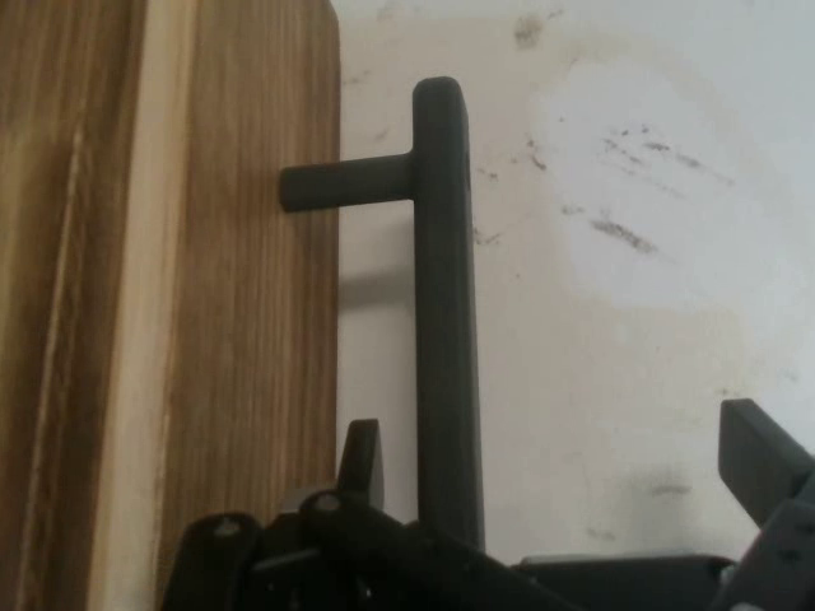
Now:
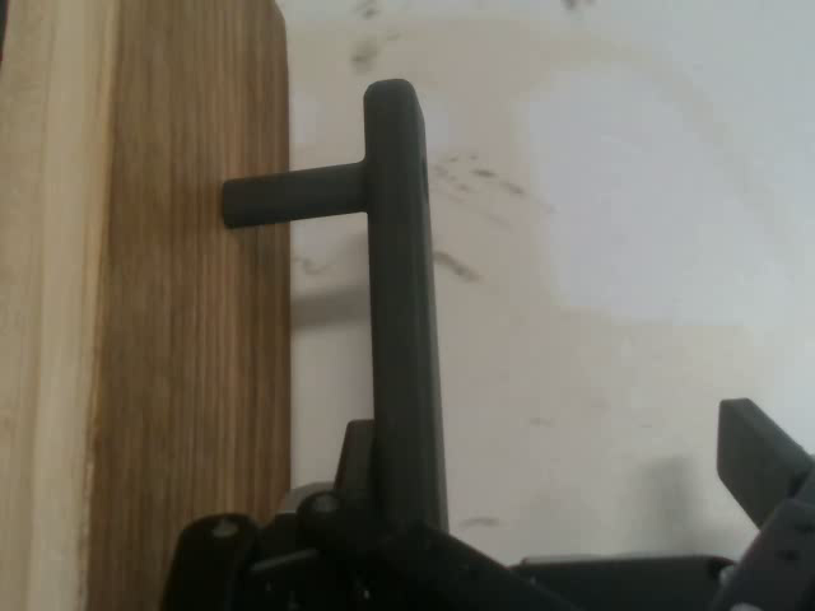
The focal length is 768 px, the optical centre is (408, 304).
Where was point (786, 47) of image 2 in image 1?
out of view
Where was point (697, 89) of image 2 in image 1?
out of view
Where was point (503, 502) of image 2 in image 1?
[688, 469]
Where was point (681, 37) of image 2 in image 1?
out of view
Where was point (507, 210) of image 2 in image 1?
[684, 183]
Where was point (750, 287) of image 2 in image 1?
out of view
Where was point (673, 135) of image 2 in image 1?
out of view
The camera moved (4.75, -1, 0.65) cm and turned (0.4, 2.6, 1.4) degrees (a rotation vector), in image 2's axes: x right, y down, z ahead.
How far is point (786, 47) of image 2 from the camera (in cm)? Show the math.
Match in image 1: out of view, so can't triangulate
Depth ≈ 25.8 cm
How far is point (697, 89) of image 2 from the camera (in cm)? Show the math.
Match in image 1: out of view, so can't triangulate
Depth ≈ 26.0 cm
